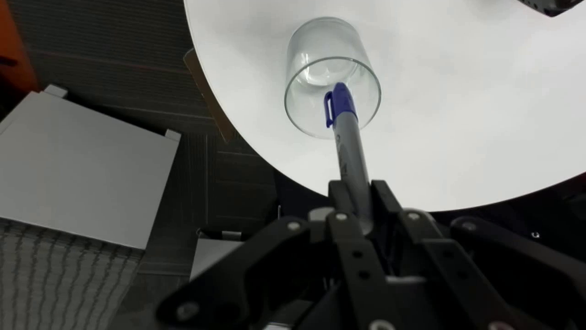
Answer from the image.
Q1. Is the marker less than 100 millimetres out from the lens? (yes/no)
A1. No.

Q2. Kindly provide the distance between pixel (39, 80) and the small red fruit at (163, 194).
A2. There isn't a small red fruit in this view.

